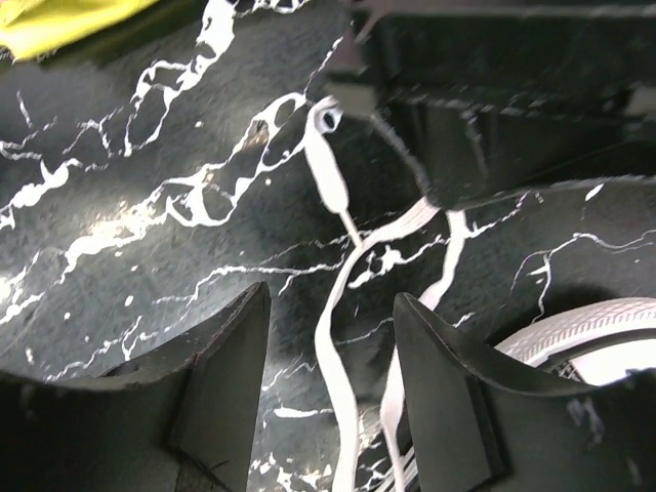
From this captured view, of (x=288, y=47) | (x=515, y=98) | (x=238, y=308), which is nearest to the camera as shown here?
(x=515, y=98)

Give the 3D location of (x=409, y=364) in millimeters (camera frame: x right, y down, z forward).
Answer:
(23, 34, 119)

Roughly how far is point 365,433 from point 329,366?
0.036 metres

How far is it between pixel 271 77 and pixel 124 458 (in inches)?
6.22

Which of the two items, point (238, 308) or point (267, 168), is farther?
point (267, 168)

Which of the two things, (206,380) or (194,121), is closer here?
(206,380)

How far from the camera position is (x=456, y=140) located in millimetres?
112

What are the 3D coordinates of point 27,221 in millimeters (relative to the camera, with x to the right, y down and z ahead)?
(-138, -13, 180)

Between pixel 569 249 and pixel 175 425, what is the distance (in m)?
0.176

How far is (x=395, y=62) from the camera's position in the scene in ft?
0.226

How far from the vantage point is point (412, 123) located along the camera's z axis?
112mm

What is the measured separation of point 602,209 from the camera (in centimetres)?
17.6

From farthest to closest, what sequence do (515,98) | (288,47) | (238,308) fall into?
(288,47)
(238,308)
(515,98)

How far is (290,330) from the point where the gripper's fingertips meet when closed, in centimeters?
4.0

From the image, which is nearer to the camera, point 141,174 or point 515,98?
point 515,98

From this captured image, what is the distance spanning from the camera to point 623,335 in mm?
144

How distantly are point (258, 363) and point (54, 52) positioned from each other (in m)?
0.163

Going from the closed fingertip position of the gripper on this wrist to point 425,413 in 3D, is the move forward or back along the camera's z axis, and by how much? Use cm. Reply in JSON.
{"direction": "back", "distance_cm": 5.0}

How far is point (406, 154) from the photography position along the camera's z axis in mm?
123

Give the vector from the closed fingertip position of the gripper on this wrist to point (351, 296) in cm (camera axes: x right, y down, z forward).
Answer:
(1.0, 0.1, 3.1)

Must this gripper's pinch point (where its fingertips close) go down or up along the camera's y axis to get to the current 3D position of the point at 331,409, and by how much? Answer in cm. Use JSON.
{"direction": "down", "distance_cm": 5.4}

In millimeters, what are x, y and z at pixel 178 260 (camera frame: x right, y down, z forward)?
(-69, 5, 180)

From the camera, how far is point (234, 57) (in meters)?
0.174

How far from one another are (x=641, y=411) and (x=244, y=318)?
9.5 cm

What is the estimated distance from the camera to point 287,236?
0.179m

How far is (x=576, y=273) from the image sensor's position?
178 millimetres

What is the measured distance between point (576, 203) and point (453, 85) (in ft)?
0.441
